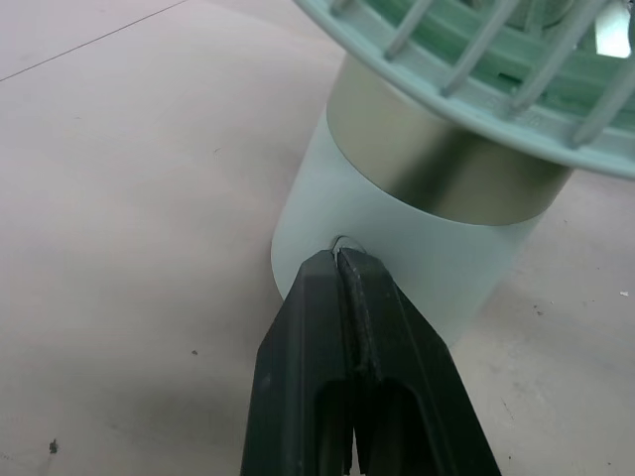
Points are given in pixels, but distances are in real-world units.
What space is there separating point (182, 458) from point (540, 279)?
0.461 ft

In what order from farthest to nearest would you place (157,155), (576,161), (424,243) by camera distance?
(157,155) → (424,243) → (576,161)

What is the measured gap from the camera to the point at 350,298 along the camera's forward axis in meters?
0.078

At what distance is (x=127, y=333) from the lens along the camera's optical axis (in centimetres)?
11.3

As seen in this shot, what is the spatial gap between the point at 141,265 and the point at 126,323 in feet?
0.073

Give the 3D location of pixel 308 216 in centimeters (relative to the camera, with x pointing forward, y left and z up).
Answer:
(11.2, 0.3, 0.6)

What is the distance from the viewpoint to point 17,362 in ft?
0.339

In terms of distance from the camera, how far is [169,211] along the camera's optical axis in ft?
0.486

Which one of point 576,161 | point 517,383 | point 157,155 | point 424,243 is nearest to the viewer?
point 576,161

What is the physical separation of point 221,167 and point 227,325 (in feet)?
0.257

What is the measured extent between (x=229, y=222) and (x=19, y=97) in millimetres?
131

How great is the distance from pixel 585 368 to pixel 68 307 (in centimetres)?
16.6

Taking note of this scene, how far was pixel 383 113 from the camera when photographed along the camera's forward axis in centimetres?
8.4

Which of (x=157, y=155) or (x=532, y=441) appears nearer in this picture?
(x=532, y=441)

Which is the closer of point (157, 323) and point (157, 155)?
point (157, 323)

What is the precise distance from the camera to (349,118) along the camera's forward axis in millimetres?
93

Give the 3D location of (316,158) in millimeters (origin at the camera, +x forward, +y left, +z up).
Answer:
(109, 0, 22)

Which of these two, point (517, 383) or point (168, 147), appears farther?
point (168, 147)

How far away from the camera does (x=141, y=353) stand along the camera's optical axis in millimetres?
110

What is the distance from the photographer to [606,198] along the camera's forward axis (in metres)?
0.198

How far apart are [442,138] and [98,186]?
133 mm

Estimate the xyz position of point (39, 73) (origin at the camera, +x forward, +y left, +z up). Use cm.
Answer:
(20.1, 14.5, 8.5)

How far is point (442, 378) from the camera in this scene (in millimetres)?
60
